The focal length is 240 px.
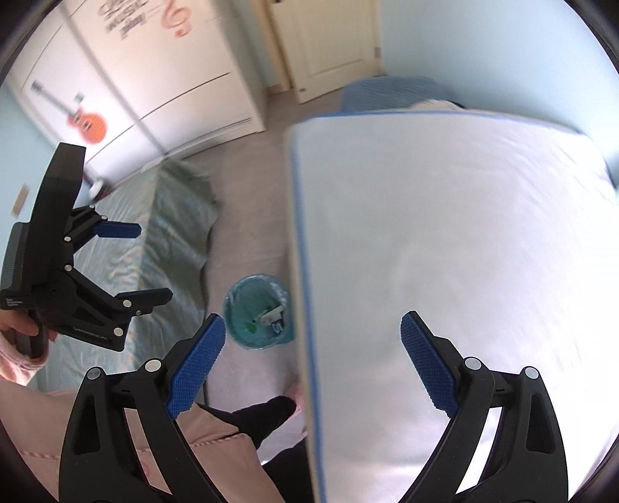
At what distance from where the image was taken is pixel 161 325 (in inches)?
27.56

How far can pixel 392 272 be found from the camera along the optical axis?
0.193m

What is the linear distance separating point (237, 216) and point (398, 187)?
3.538 feet

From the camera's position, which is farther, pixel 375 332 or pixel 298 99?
pixel 298 99

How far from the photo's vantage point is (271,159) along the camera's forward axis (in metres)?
1.316

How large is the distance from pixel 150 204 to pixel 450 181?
3.122 feet

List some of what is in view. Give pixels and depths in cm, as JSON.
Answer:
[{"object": "bed", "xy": [445, 240], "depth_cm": 19.7}]

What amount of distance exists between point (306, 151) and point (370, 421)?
28.1cm

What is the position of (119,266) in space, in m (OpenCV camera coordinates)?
(-0.695, 0.051, 0.651)

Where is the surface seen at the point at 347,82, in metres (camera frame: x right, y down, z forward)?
(0.271, -1.327, 1.501)

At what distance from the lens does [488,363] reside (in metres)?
0.147

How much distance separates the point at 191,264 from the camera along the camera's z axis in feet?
3.163

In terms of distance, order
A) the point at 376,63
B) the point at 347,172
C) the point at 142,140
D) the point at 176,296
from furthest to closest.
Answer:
1. the point at 376,63
2. the point at 142,140
3. the point at 176,296
4. the point at 347,172

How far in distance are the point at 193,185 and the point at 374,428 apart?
1.187 m

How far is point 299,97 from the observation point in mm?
1459

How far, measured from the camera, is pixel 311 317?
0.622 feet

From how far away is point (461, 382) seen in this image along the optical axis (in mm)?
61

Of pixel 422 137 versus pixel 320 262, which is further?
pixel 422 137
